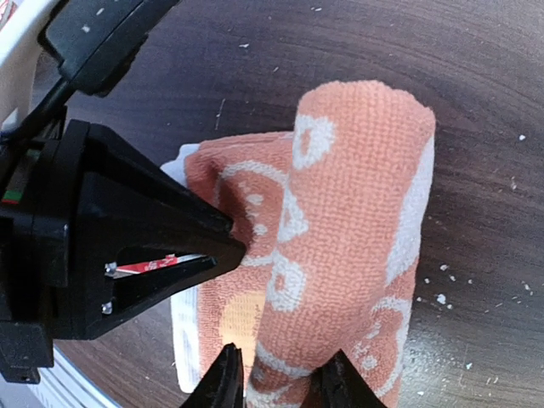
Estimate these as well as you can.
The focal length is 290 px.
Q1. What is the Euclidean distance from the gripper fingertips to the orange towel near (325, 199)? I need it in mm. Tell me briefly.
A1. The straight-line distance between the gripper tips and the orange towel near (325, 199) is 62 millimetres.

